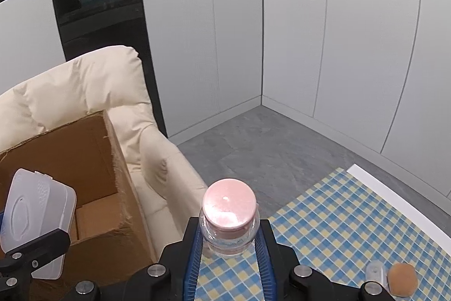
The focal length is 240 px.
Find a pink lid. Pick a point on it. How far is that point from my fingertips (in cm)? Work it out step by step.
Where the fingertips would meet: pixel (228, 229), depth ≈ 12.9 cm
Pink lid: pixel (229, 204), depth ≈ 9.2 cm
Ahead = object depth − fingertip depth = 9.2 − 12.9 = -3.7 cm
Right of the fingertips ≈ 0.0 cm
Down from the fingertips ≈ -2.1 cm
Total distance = √(ahead² + right² + down²) = √((-3.7)² + 0.0² + (-2.1)²) = 4.3 cm
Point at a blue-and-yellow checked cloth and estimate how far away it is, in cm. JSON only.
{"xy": [339, 226], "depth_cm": 39.8}
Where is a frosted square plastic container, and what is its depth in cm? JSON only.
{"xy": [41, 204], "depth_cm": 13.1}
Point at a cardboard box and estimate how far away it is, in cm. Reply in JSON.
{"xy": [82, 155], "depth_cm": 42.5}
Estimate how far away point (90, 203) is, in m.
0.500
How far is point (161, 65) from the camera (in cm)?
103.8
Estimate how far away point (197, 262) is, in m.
0.099
